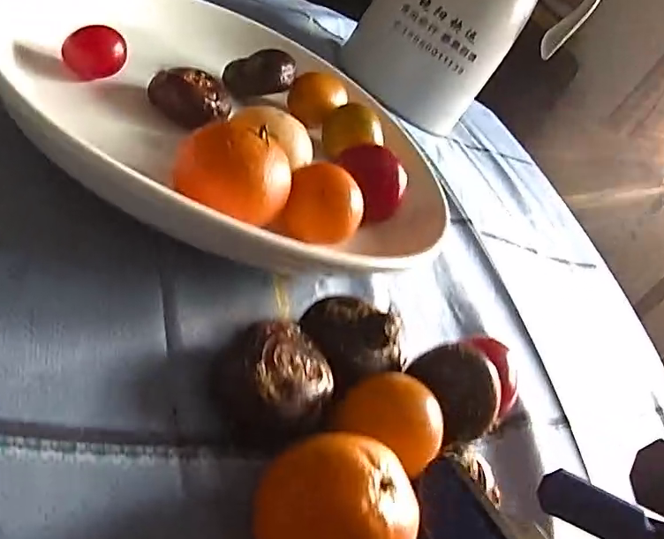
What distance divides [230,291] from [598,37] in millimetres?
1725

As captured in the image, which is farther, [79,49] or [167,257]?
[79,49]

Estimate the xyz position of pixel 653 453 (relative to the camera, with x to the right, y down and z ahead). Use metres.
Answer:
(0.092, 0.046, 0.124)

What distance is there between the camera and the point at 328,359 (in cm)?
18.9

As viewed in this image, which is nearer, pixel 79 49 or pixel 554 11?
pixel 79 49

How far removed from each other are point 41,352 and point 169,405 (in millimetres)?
42

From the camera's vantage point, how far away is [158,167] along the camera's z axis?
0.221 meters

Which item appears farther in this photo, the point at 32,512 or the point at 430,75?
the point at 430,75

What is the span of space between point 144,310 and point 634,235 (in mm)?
1582

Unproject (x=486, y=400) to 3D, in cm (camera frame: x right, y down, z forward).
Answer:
(6.0, 4.7, 19.4)

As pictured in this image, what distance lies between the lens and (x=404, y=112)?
0.508 m

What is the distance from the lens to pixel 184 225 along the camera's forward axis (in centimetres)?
16.8

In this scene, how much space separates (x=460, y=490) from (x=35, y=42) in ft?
0.851

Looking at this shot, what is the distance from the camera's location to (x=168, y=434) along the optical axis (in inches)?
5.82

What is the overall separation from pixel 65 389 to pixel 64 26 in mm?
212

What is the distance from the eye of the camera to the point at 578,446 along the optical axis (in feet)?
0.944

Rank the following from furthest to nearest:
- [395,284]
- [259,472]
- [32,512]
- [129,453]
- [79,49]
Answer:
[395,284] → [79,49] → [259,472] → [129,453] → [32,512]

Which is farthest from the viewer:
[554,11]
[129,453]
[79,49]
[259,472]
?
[554,11]

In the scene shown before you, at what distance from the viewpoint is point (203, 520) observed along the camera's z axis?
0.446 feet

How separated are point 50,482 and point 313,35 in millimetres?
528

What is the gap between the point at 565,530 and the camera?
8.99 inches

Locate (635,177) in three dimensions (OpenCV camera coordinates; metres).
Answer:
(0.911, -0.276, 1.408)

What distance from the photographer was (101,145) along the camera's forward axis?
0.684 feet
